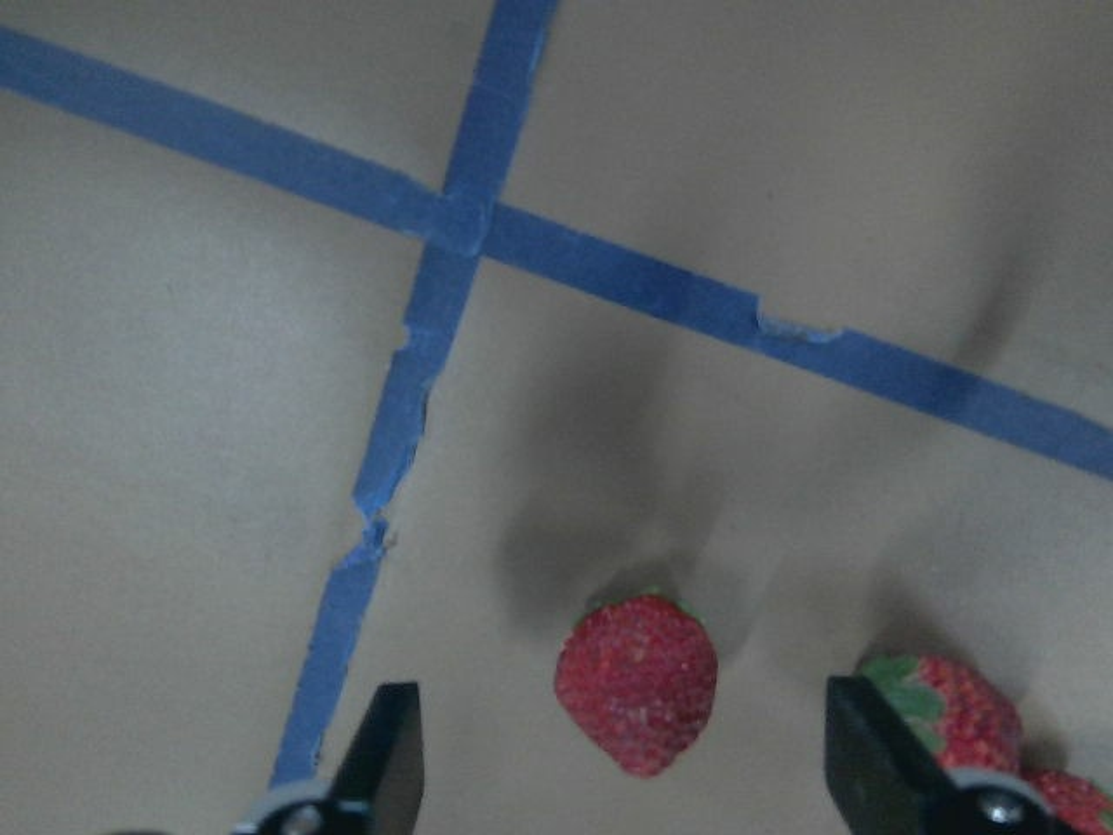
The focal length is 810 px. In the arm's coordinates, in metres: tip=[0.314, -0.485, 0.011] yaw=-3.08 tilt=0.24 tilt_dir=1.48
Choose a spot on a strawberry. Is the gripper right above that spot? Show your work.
Strawberry: at (639, 665)
Spot straight below the gripper: (620, 710)
Offset right in the image ≈ 0.003 m
Offset up in the image ≈ 0.018 m
Image right, in the arm's axes = (cos(yaw), sin(yaw)) = (cos(-3.08), sin(-3.08)) = (-0.998, -0.062)
Image up, in the arm's axes = (-sin(yaw), cos(yaw)) = (0.062, -0.998)
Move = offset right × image right + offset up × image up = 0.003 × (-0.998, -0.062) + 0.018 × (0.062, -0.998) = (-0.002, -0.018) m
Target = tip + move = (0.314, -0.485) + (-0.002, -0.018) = (0.312, -0.503) m
Distance to move = √((-0.002)² + (-0.018)²) = 0.018 m
Lined up (within 0.02 m)? 0.018 < 0.02, so yes
